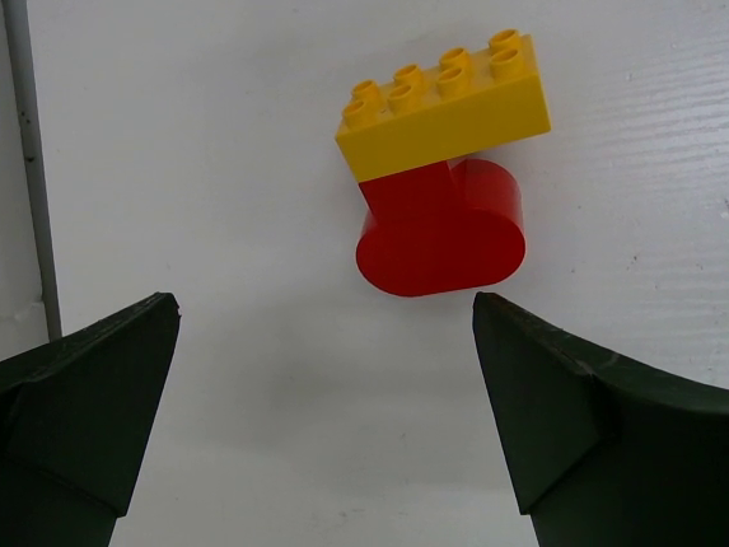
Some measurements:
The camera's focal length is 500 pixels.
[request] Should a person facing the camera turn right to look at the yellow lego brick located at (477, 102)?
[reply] no
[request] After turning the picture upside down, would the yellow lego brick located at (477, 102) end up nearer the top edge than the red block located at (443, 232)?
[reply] no
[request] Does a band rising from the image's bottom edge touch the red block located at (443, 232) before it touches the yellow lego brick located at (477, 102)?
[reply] yes
